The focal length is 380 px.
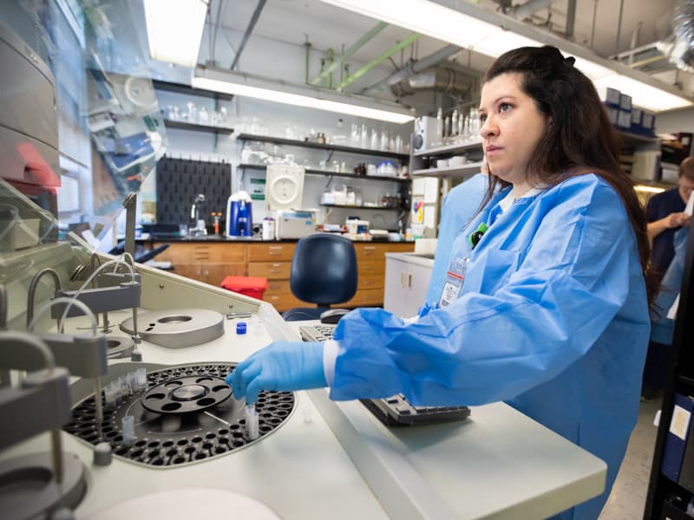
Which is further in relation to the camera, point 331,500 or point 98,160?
point 98,160

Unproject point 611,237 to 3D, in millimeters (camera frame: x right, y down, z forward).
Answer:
(457, -38, 654)

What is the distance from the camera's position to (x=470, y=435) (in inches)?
22.0

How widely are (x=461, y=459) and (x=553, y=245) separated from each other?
1.24ft

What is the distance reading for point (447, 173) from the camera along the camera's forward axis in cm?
366

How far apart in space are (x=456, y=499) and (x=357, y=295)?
3.94m

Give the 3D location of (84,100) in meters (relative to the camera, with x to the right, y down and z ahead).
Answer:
(-0.97, -0.59, 1.39)

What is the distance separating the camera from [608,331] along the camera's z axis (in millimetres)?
808

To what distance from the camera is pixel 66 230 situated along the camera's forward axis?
1.00 metres

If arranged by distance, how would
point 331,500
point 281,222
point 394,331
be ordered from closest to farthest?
1. point 331,500
2. point 394,331
3. point 281,222

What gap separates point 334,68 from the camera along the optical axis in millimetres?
4633

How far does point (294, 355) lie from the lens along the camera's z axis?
1.90 ft

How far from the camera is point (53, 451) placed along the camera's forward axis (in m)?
0.32

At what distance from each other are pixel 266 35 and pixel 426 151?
8.77 ft

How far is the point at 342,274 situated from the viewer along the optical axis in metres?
2.33

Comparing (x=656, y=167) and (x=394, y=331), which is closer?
(x=394, y=331)

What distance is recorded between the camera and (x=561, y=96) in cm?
84

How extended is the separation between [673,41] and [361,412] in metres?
3.49

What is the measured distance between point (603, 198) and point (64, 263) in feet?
3.87

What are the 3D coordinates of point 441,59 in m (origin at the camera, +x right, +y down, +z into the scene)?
(1.01, -2.16, 4.05)

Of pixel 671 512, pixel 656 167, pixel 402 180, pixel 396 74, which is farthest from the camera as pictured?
pixel 402 180

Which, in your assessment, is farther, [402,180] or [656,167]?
[402,180]

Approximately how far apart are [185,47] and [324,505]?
3.13 meters
